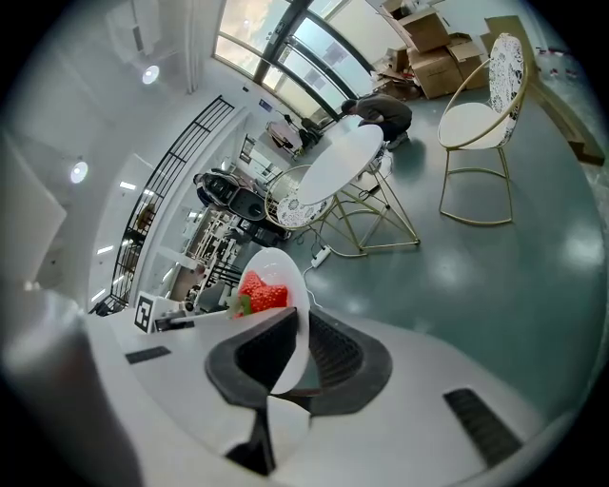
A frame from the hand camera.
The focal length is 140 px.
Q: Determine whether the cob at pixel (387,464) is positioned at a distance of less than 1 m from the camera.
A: I can't find the cob in this picture.
